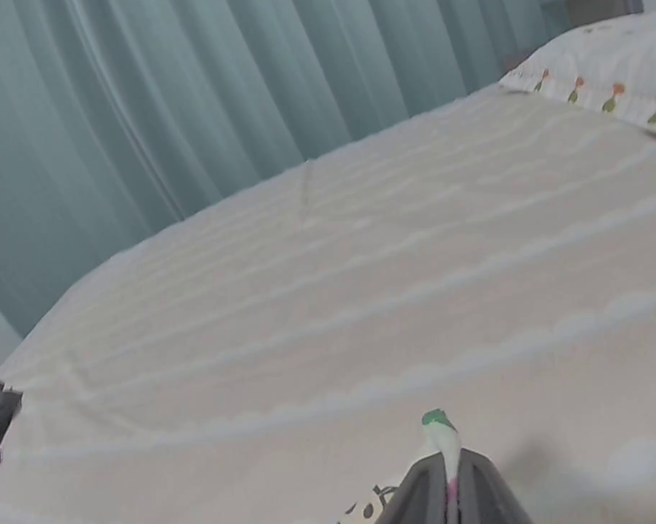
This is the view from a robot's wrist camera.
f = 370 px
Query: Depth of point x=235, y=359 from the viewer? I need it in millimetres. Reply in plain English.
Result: That's 298 mm.
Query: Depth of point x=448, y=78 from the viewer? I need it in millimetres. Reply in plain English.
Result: 1086 mm.
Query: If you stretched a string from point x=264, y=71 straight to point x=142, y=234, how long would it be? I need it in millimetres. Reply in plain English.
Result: ~850 mm
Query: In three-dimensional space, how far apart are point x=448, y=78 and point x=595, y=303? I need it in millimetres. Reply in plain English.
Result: Looks like 1144 mm.
